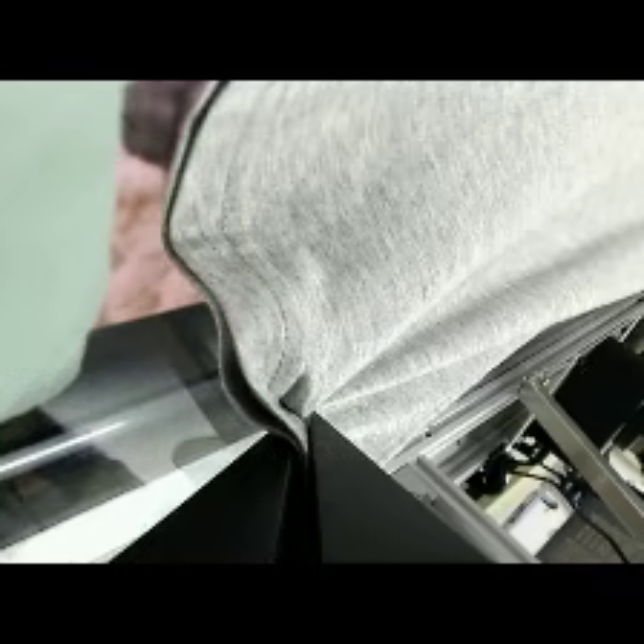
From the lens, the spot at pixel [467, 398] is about 537 millimeters away.
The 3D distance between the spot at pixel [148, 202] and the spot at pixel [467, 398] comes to 408 millimeters.
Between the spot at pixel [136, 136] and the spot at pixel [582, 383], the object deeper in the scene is the spot at pixel [582, 383].
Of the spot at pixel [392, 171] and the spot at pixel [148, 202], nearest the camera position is the spot at pixel [148, 202].
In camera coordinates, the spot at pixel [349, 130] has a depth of 207 millimeters.
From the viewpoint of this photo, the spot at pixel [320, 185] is 212 millimeters away.
